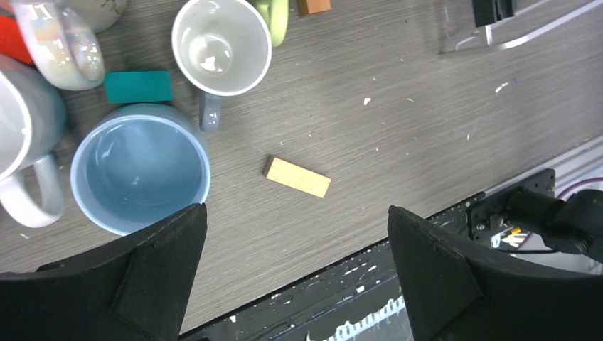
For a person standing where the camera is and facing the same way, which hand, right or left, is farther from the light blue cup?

right

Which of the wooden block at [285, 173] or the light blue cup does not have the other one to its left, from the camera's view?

the light blue cup

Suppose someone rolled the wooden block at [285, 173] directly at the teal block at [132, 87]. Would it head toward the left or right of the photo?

left

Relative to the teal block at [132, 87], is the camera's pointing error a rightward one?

yes

